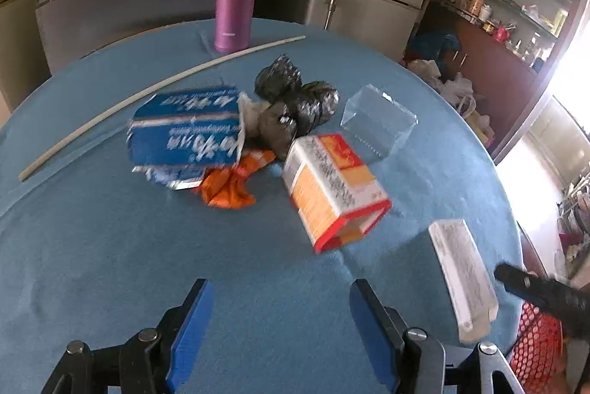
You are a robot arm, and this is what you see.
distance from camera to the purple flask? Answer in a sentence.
Measured from the camera, the purple flask is 36.7 centimeters away.
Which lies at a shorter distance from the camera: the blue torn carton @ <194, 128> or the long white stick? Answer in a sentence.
Between the long white stick and the blue torn carton @ <194, 128>, the nearer to the camera turns out to be the blue torn carton.
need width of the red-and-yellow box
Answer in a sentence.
The red-and-yellow box is approximately 6.7 centimeters in width.
